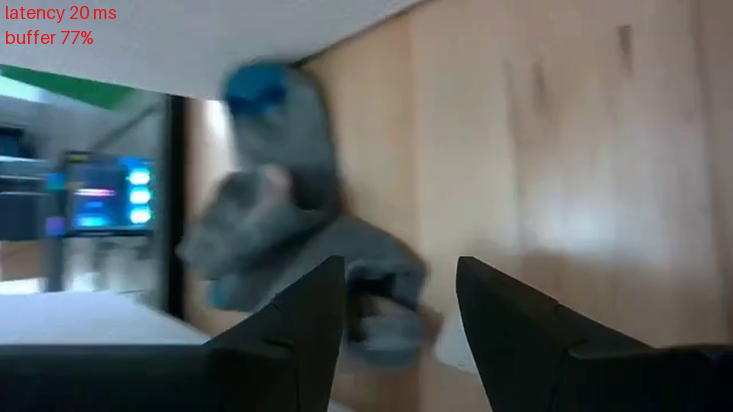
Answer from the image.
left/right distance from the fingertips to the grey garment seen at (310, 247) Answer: 4.0 cm left
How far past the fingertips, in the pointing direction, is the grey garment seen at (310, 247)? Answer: 6.7 cm
